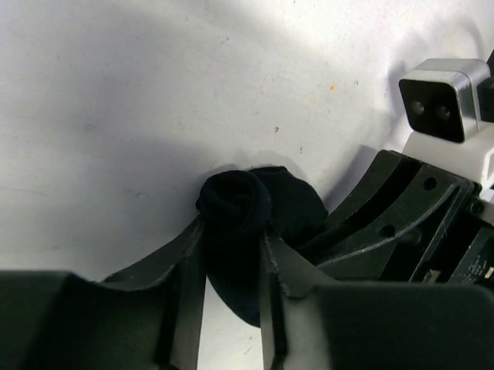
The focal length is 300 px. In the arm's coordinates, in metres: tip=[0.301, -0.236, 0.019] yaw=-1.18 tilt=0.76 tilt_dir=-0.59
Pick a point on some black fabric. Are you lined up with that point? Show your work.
Black fabric: pixel (237, 203)
Spot straight below the gripper: (233, 222)
Gap right in the image ~ -0.001 m
Gap up in the image ~ 0.013 m
Image right, in the arm's axes = (cos(yaw), sin(yaw)) = (cos(-1.18), sin(-1.18)) = (0.381, -0.925)
Image up, in the arm's axes = (-sin(yaw), cos(yaw)) = (0.925, 0.381)
Move = gap right * image right + gap up * image up = -0.001 * (0.381, -0.925) + 0.013 * (0.925, 0.381) = (0.012, 0.006) m
Target = tip + move = (0.301, -0.236) + (0.012, 0.006) = (0.313, -0.230) m
Length of the move = sqrt(0.012**2 + 0.006**2) = 0.013 m
Lined up (within 0.02 m)? 0.013 < 0.02, so yes
